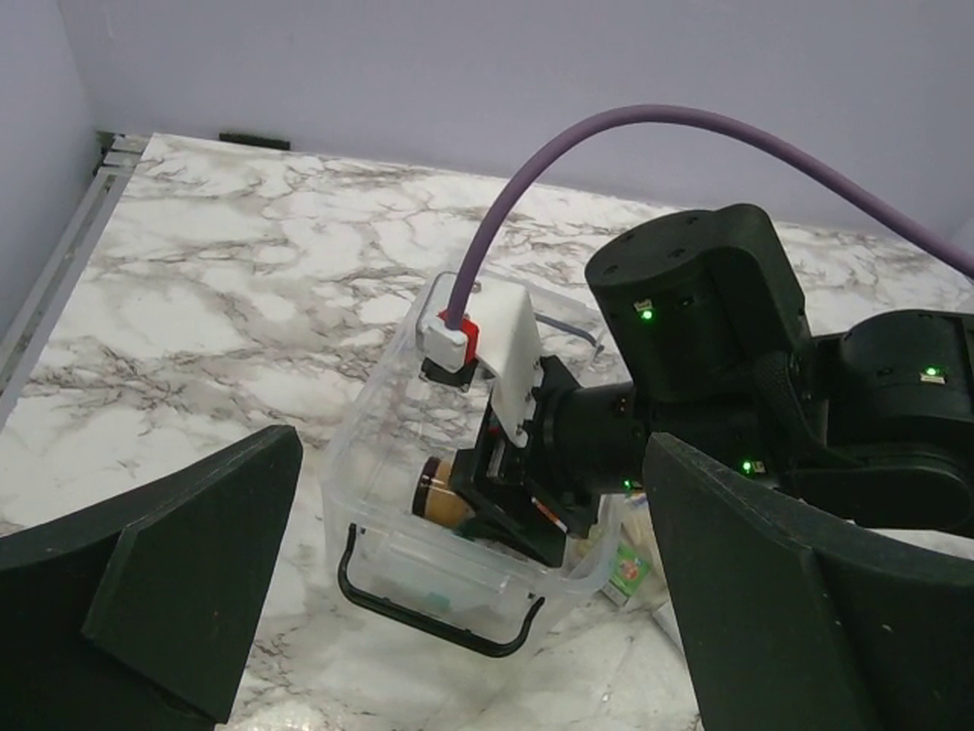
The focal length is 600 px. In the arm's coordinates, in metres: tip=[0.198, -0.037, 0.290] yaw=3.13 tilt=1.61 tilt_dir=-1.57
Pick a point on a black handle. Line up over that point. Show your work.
Black handle: at (404, 616)
Going straight down, the gripper lands at: (376, 711)
Offset right in the picture: about 0.009 m
Offset up in the picture: about 0.051 m
Picture right, in the arm's axes = (cos(yaw), sin(yaw)) = (cos(3.13), sin(3.13)) = (-1.000, 0.012)
Picture up, in the arm's axes = (-sin(yaw), cos(yaw)) = (-0.012, -1.000)
Move = offset right * picture right + offset up * picture up = 0.009 * (-1.000, 0.012) + 0.051 * (-0.012, -1.000) = (-0.010, -0.051) m
Goal = tip + move = (0.198, -0.037) + (-0.010, -0.051) = (0.188, -0.088) m
Length of the move = sqrt((-0.010)^2 + (-0.051)^2) = 0.052 m
Lined up already (within 0.02 m)? 0.052 >= 0.02, so no
